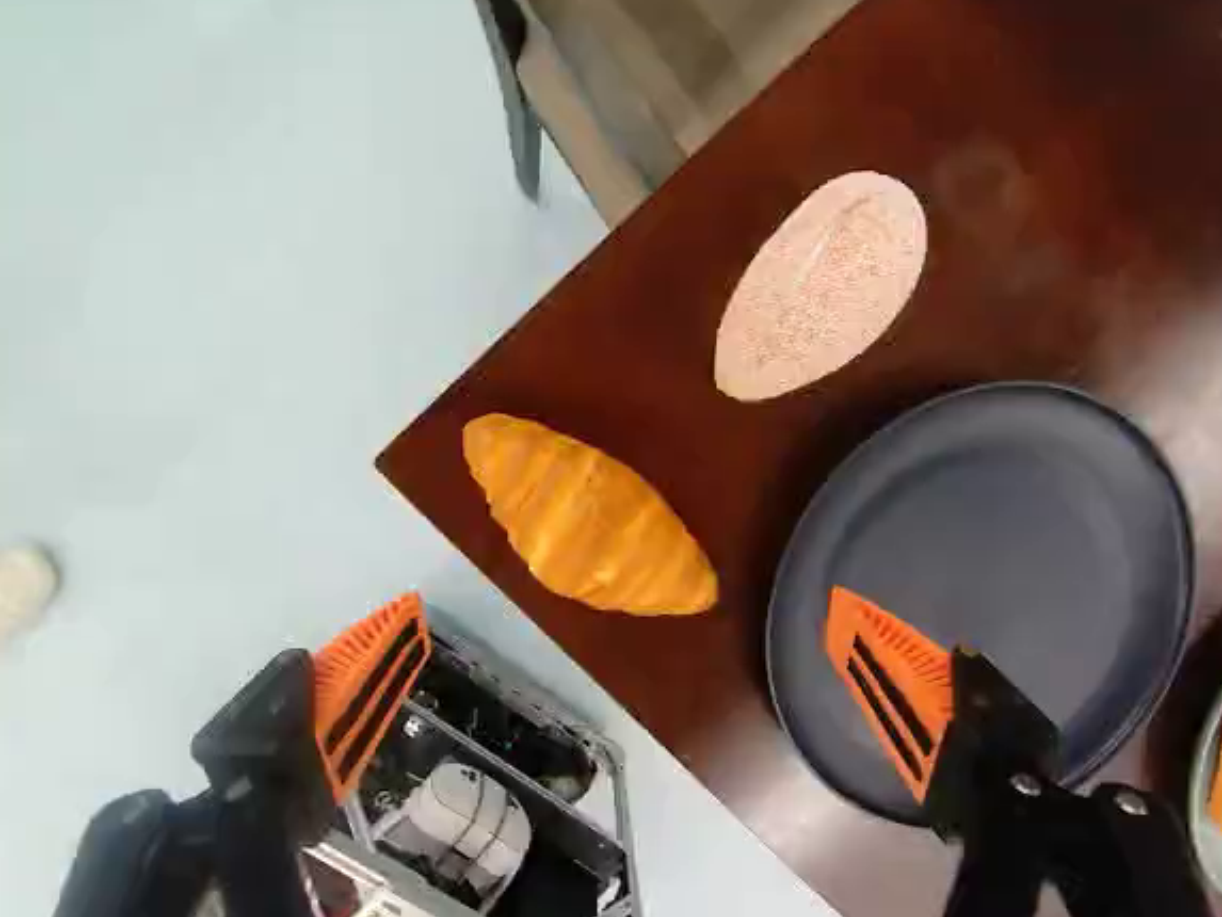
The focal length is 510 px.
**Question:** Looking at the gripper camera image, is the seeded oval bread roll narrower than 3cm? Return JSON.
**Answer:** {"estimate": false}

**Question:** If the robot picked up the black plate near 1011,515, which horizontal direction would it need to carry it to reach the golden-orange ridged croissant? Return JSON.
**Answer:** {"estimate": "left"}

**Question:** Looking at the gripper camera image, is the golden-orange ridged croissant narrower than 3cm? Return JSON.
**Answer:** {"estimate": false}

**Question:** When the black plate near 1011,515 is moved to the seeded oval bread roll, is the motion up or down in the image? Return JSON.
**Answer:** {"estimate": "up"}

